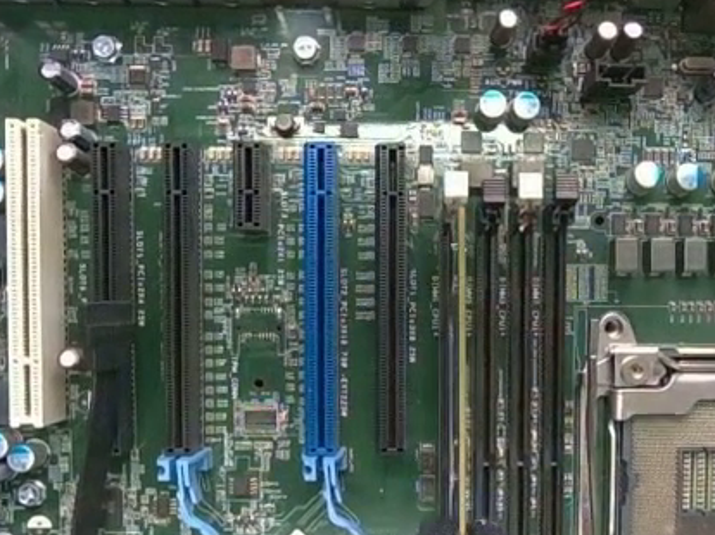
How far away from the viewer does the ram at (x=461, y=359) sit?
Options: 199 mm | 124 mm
199 mm
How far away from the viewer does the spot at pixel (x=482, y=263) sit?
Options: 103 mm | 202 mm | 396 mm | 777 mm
202 mm
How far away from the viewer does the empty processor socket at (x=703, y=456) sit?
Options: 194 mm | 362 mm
194 mm
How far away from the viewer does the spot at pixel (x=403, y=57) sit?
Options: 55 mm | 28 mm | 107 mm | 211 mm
211 mm
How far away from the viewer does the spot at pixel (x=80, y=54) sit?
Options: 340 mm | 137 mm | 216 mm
216 mm
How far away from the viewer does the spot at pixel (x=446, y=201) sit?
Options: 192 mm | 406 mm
192 mm
